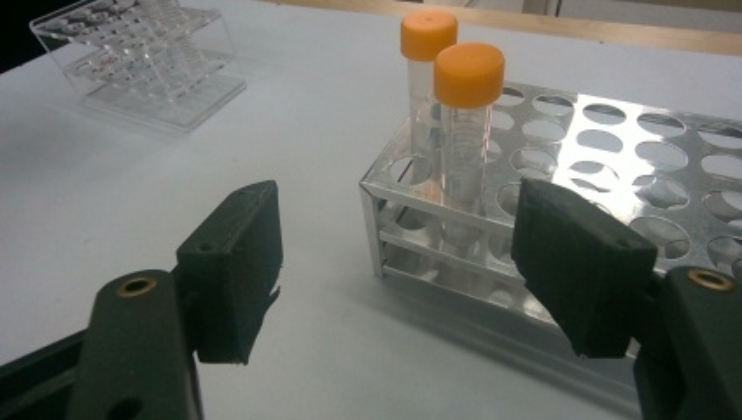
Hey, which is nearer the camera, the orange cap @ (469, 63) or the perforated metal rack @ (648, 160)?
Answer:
The orange cap.
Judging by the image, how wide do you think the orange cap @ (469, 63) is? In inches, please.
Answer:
0.8 inches.
